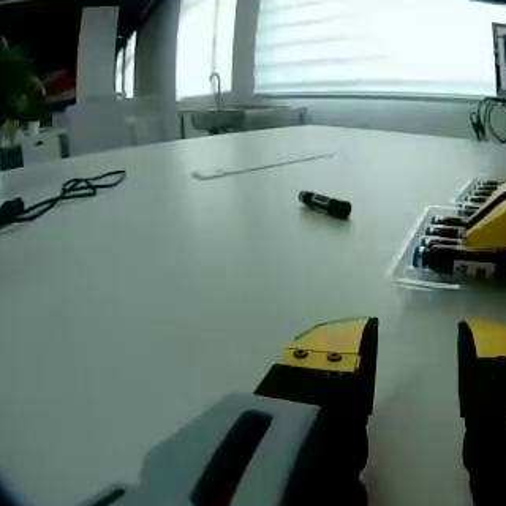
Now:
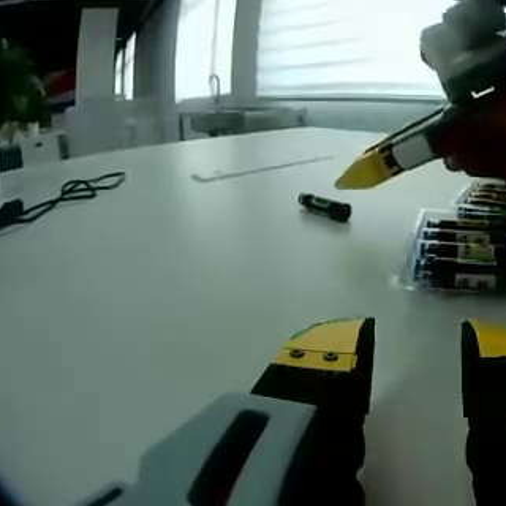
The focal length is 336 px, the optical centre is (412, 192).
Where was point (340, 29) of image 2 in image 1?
[341, 26]
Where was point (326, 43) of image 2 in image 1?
[327, 41]
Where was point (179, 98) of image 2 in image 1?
[180, 96]
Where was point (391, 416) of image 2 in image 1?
[388, 415]
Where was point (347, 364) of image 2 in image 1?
[350, 364]
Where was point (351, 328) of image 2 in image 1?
[355, 328]
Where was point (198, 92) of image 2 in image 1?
[199, 90]
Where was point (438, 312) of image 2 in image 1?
[436, 311]
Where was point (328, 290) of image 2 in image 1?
[328, 289]
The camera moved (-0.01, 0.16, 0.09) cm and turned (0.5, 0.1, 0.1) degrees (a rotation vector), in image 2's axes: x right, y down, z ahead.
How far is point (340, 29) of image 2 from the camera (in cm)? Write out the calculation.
Match in image 1: (341, 26)
Lens distortion: too large to triangulate
Estimated depth ≈ 179.9 cm
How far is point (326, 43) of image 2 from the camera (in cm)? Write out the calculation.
Match in image 1: (327, 41)
Lens distortion: too large to triangulate
Estimated depth ≈ 187.6 cm
